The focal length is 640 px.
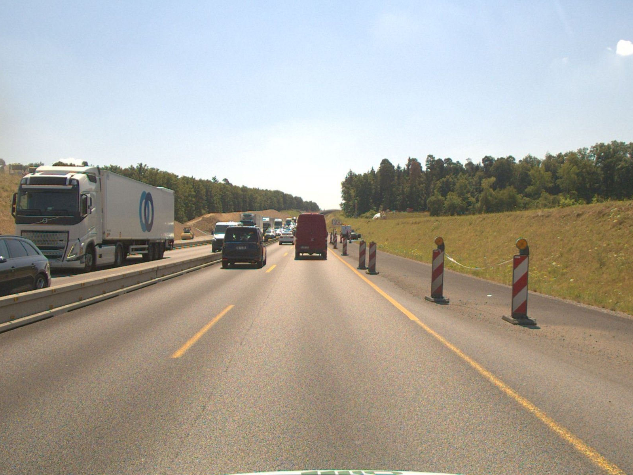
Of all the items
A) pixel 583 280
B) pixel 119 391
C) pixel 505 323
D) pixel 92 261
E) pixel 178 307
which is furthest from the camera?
pixel 92 261

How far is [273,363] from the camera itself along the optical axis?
772 cm

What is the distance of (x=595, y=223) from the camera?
2826 centimetres

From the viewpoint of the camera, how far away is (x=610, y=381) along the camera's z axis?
271 inches

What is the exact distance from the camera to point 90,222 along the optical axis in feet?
81.4

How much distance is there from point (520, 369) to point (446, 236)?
46.8 meters

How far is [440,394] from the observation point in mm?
6253

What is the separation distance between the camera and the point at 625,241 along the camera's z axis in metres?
23.8

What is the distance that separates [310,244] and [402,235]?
4095 cm

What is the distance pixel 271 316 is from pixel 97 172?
53.9ft

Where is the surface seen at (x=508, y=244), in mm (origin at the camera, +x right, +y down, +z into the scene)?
(10790, 402, 35947)

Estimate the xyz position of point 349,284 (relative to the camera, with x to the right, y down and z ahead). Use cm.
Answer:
(105, 140, 2005)

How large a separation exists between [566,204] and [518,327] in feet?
89.4

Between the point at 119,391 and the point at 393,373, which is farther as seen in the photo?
the point at 393,373

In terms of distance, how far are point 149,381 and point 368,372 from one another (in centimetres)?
237

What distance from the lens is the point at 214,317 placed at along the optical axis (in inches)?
467

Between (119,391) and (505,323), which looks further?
(505,323)

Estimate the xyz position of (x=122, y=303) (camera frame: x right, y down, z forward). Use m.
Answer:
(-4.30, 1.38, 14.15)

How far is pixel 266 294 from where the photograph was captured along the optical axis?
16559mm

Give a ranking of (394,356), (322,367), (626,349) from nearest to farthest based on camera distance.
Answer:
1. (322,367)
2. (394,356)
3. (626,349)

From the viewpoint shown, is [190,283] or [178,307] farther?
[190,283]

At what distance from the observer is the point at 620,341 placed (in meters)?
9.61

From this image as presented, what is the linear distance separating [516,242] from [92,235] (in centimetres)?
2215
